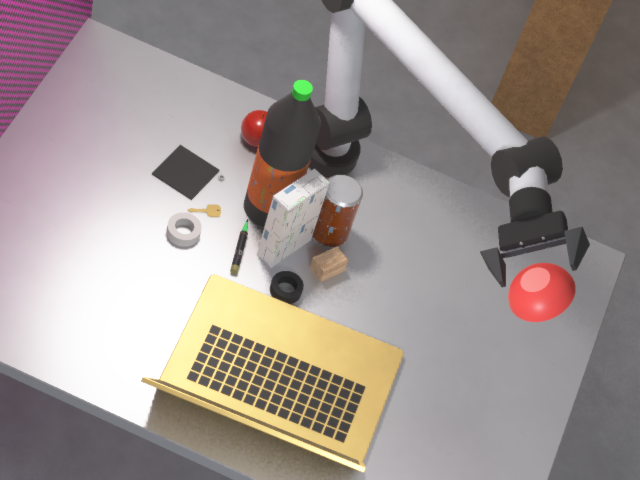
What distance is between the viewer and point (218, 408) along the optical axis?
7.312ft

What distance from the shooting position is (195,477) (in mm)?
3189

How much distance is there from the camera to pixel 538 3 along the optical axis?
3.613m

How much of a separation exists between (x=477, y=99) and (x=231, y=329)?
1.745 feet

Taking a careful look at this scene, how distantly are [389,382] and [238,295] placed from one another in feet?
0.924

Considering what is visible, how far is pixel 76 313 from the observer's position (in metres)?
2.496

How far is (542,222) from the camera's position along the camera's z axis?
7.750ft

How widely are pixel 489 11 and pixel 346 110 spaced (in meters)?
1.592

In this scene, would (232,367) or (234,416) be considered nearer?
(234,416)

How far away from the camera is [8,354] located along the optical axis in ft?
7.969

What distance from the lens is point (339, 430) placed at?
8.042 feet

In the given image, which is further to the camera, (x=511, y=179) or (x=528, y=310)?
(x=511, y=179)

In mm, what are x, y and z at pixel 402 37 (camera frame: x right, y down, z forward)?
(130, -319, 2491)

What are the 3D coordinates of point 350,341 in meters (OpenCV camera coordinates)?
(0.049, 0.164, 2.553)

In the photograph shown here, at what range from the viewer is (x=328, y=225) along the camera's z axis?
2623 mm

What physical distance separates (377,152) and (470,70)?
1263 mm

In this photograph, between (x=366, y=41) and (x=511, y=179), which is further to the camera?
(x=366, y=41)
